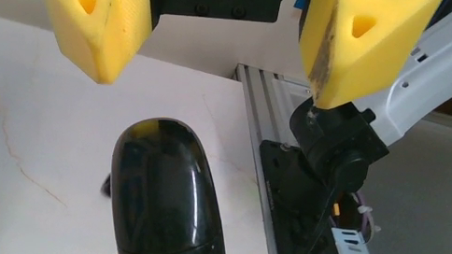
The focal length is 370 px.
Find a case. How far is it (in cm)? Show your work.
Pixel: (164, 202)
Endpoints: (116, 238), (220, 222)
Size in pixels = √((220 - 116)² + (238 - 222)²) = 105 px
True size ≈ 2.0 cm
Depth = focal length × true size / size in pixels = 370 × 2.0 / 105 = 7.0 cm
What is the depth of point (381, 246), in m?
0.448
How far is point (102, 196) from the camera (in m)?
0.383
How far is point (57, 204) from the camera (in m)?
0.361
